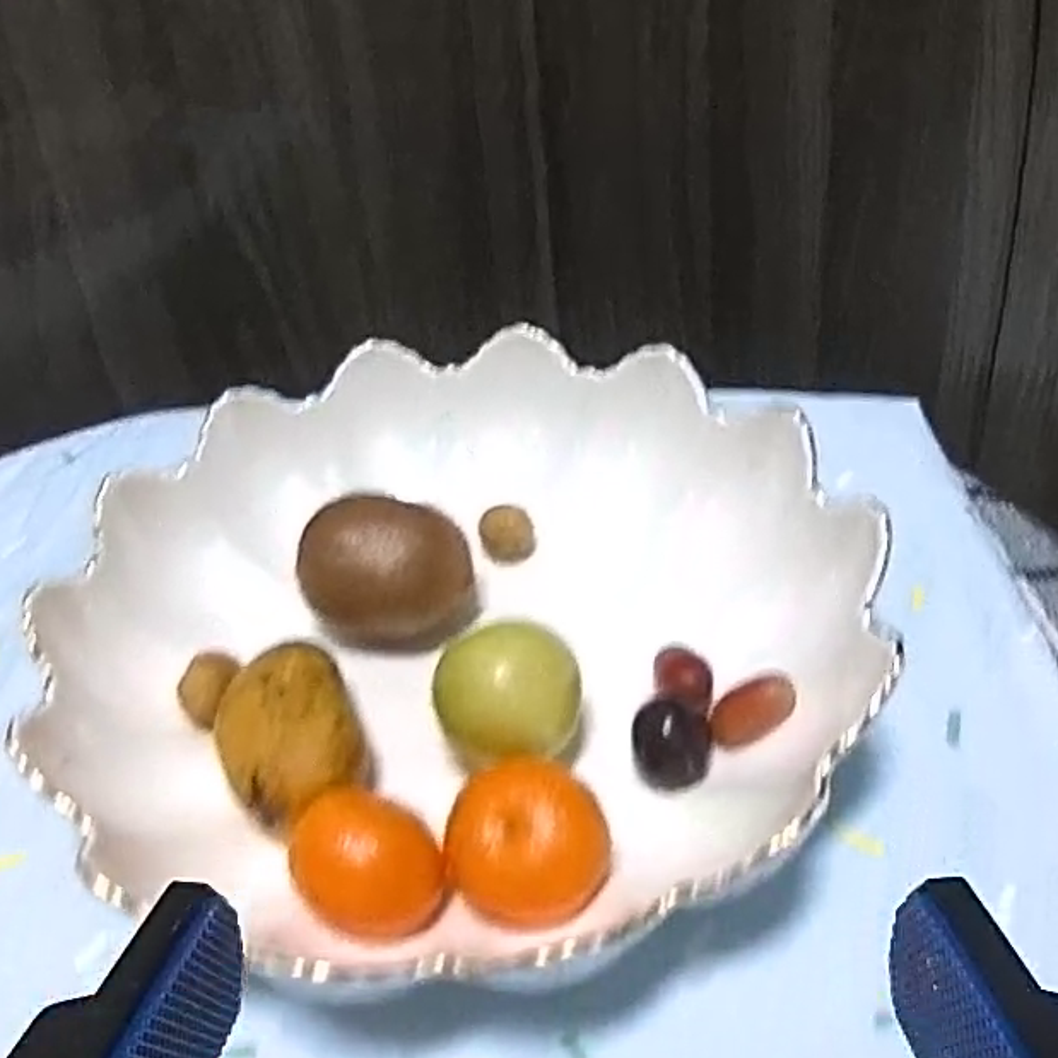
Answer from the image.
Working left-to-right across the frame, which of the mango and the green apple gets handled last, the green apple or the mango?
The green apple
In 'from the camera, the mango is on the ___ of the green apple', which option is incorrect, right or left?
Right
